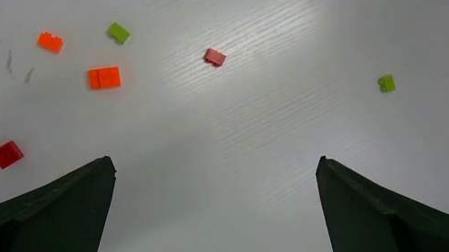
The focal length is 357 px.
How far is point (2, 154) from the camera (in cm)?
27.4
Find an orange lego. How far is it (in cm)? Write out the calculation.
Pixel: (105, 76)
Edges: (87, 80), (119, 76)
Apparent span = sqrt((119 - 87)^2 + (80 - 76)^2) = 32 px
True span: about 2.6 cm
Distance from the camera = focal length * true span / apparent span = 357 * 2.6 / 32 = 29.0 cm
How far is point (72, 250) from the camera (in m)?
0.111
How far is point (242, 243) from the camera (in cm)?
33.8
